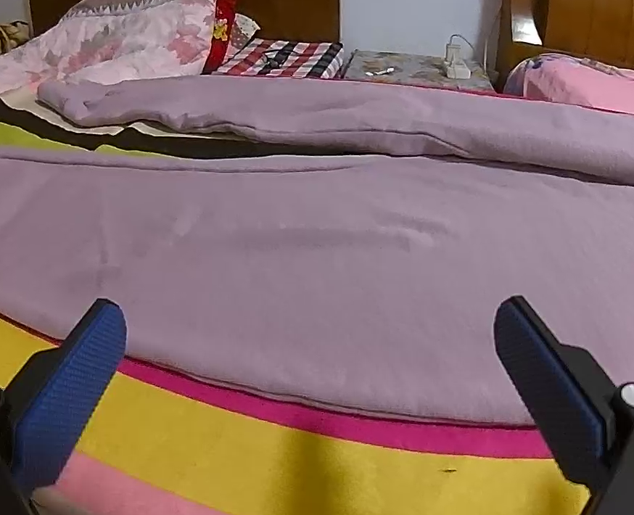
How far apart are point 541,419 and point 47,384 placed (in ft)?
0.328

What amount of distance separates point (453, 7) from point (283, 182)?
144.5 cm

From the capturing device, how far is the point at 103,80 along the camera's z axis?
90.0cm

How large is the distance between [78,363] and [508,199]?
0.937ft

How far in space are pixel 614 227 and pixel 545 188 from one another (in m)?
0.063

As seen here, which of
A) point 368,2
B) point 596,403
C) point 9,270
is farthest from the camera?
point 368,2

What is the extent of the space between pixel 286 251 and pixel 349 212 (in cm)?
5.3

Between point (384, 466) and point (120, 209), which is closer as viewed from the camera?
point (384, 466)

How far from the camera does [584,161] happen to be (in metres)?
0.331

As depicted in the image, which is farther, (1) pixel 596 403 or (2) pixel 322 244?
(2) pixel 322 244

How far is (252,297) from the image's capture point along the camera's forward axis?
22.9 cm

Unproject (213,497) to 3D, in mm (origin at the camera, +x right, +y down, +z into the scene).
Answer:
(-37, 90, 146)

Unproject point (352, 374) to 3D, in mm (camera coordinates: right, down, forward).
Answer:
(15, 52, 192)

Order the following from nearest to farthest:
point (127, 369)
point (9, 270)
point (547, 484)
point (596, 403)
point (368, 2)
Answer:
point (596, 403) → point (547, 484) → point (127, 369) → point (9, 270) → point (368, 2)

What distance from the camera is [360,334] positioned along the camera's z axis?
0.688 feet

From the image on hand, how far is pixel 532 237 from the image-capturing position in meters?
0.262

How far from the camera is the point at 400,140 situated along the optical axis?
0.352 meters

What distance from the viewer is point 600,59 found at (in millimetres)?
1215

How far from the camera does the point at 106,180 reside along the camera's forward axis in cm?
31.3

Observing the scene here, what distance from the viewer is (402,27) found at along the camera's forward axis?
57.00 inches

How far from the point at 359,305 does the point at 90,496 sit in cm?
15.4

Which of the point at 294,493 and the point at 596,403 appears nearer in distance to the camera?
the point at 596,403

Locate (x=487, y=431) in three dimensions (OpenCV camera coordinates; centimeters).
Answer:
(7.0, 7.5, 16.8)
